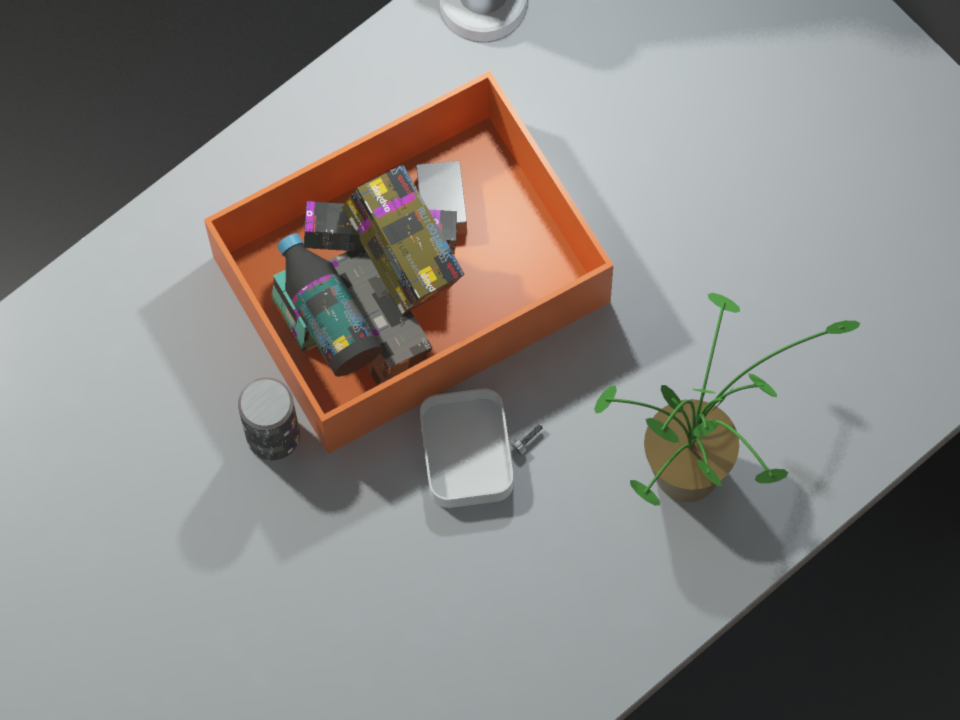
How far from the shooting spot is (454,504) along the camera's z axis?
11.746 ft

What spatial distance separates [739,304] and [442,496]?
44.4 cm

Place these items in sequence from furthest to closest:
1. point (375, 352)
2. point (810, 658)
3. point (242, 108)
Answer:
1. point (242, 108)
2. point (810, 658)
3. point (375, 352)

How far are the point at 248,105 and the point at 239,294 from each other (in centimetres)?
120.2

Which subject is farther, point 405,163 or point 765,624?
point 765,624

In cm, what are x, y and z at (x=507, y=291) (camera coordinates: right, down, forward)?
(3.4, -8.5, 368.5)

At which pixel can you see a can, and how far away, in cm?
(269, 418), 350.4 cm

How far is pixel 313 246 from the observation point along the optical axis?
3600mm

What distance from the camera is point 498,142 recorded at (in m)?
3.757

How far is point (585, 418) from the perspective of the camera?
142.85 inches

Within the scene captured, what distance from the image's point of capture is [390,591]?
355.4 cm

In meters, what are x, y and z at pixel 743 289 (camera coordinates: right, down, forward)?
(0.327, -0.088, 3.686)

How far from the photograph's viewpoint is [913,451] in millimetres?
3609

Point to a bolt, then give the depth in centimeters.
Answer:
(525, 440), 360.6 centimeters

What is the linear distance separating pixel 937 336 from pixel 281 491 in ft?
2.722

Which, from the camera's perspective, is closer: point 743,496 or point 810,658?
point 743,496

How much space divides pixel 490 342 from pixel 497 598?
0.308 meters

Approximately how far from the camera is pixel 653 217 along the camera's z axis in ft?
12.208

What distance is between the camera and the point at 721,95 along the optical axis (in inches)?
148.79
